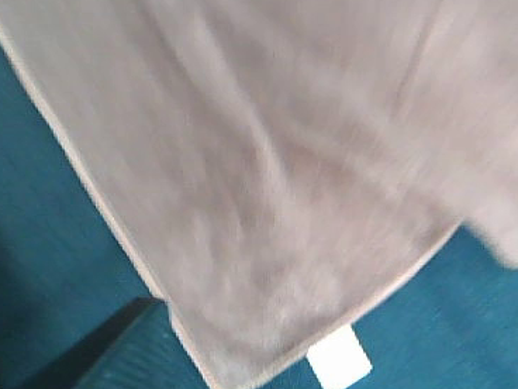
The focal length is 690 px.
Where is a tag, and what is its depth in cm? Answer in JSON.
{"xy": [339, 361], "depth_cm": 40.8}
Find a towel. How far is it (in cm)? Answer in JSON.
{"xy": [307, 93], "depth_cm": 41.7}
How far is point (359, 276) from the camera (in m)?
0.413
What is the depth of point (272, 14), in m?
0.417
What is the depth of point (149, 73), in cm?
40.2
